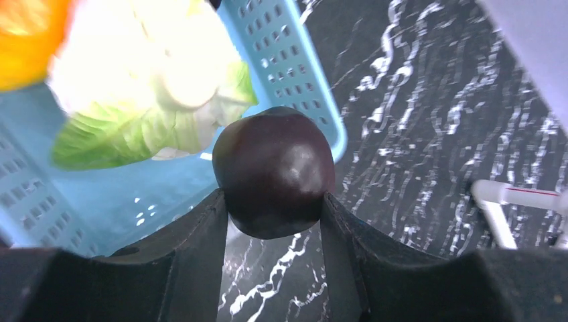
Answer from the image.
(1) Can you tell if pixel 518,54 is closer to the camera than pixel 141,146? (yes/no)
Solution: no
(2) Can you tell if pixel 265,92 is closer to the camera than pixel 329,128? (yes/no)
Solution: no
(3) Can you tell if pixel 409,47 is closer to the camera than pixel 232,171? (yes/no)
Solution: no
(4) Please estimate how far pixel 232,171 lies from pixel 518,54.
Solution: about 60.1 cm
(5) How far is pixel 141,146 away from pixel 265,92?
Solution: about 13.6 cm
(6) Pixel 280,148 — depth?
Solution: about 12.8 cm
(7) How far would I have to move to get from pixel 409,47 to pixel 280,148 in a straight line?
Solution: about 33.3 cm
